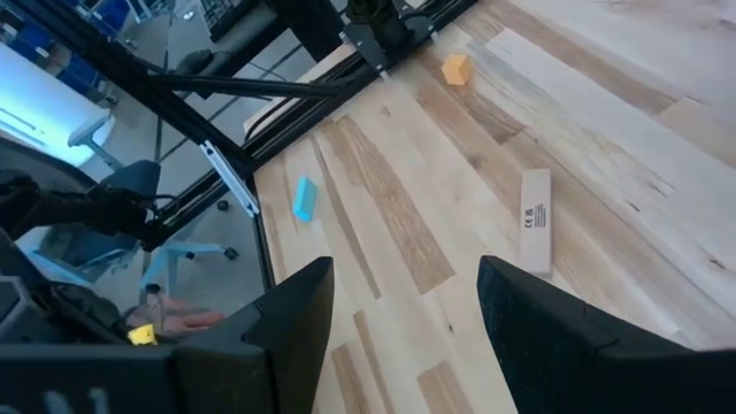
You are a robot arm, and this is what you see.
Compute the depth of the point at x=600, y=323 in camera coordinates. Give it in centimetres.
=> 6.5 centimetres
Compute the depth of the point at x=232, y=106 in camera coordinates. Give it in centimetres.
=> 264.2 centimetres
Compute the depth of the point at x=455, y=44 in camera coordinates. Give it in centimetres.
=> 61.5 centimetres
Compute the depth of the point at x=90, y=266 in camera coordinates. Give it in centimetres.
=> 168.7 centimetres
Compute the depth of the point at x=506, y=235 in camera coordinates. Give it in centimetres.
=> 41.0 centimetres
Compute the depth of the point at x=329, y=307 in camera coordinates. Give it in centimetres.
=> 9.9 centimetres
